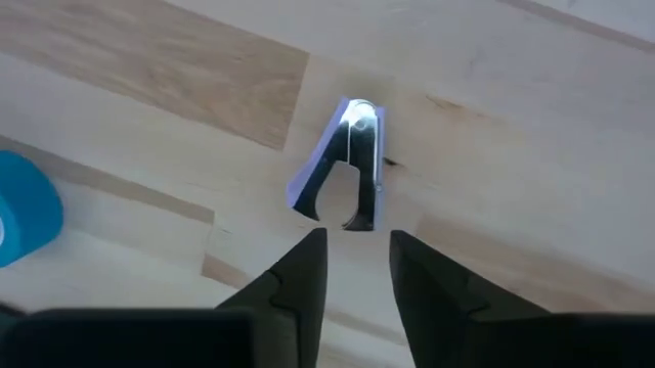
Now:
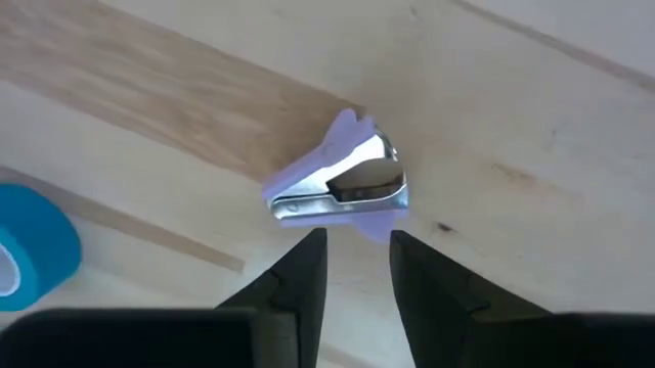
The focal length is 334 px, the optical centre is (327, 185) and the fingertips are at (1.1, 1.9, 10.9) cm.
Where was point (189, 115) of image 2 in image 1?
[157, 70]
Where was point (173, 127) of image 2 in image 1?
[144, 83]
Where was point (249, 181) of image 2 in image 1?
[216, 131]
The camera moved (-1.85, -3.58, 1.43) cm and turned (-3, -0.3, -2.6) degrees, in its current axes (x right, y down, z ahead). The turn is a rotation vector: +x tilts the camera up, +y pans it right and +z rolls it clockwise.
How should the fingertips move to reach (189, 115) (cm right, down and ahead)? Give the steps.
In image 1: (157, 70)
Lens distortion: small
With the camera's turn undone = (157, 70) rotated by (3, 0.3, 2.6) degrees = (162, 43)
Shift in y = 43 - 115 = -72 px
Pixels from centre = 43 - 185 = -142 px
Depth = (focal length * move down - pixels from centre * move ahead) / shift = (334 * (-3.58) - (-142) * 1.43) / (-72) = (-1195.72 - (-203.06)) / (-72) = -992.66 / (-72) = 13.8 cm
Right of the camera = (x - centre x) * depth / focal length = (189 - 327) * 13.8 / 334 = -5.7 cm
Down from the camera = (y - centre y) * depth / focal length = (115 - 185) * 13.8 / 334 = -2.9 cm
Offset = (right, down, depth) - fingertips = (-5.7, -2.9, 13.8) - (1.1, 1.9, 10.9) = (-6.8, -4.8, 2.9) cm
Would the fingertips close on that exact spot? no
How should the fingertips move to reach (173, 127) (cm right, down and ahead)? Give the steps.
In image 1: (144, 83)
Lens distortion: small
With the camera's turn undone = (144, 83) rotated by (3, 0.3, 2.6) degrees = (148, 56)
Shift in y = 56 - 127 = -71 px
Pixels from centre = 56 - 185 = -129 px
Depth = (focal length * move down - pixels from centre * move ahead) / shift = (334 * (-3.58) - (-129) * 1.43) / (-71) = (-1195.72 - (-184.47)) / (-71) = -1011.25 / (-71) = 14.2 cm
Right of the camera = (x - centre x) * depth / focal length = (173 - 327) * 14.2 / 334 = -6.5 cm
Down from the camera = (y - centre y) * depth / focal length = (127 - 185) * 14.2 / 334 = -2.5 cm
Offset = (right, down, depth) - fingertips = (-6.5, -2.5, 14.2) - (1.1, 1.9, 10.9) = (-7.6, -4.4, 3.3) cm
Would the fingertips close on that exact spot? no
